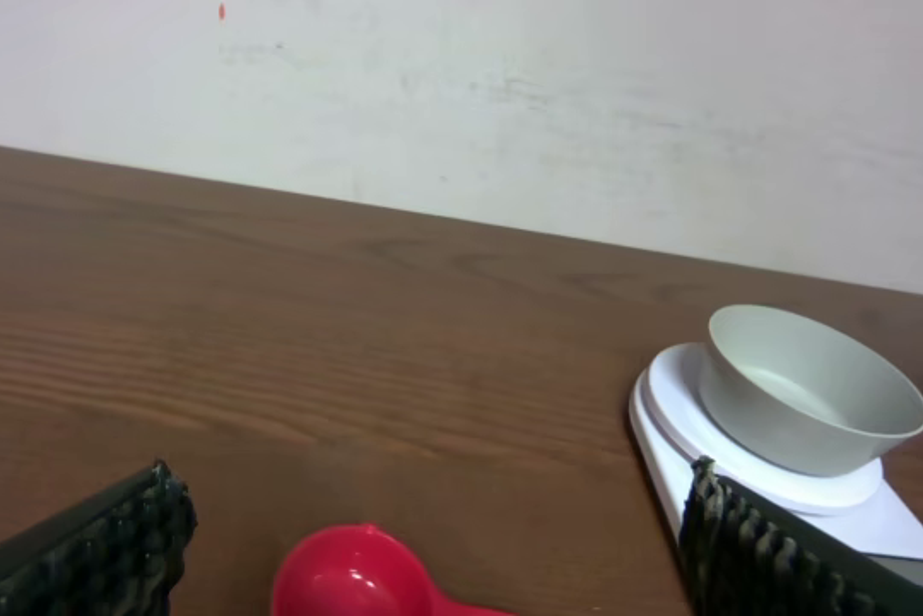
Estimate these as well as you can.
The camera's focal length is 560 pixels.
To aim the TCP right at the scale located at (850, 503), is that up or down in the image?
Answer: down
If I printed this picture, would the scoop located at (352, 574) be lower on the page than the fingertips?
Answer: yes
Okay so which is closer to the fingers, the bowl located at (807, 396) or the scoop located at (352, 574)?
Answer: scoop
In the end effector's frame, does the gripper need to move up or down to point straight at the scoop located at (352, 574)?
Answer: down
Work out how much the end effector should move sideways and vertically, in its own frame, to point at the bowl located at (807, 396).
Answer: right: 244 mm and down: 143 mm
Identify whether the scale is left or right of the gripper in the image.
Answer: right
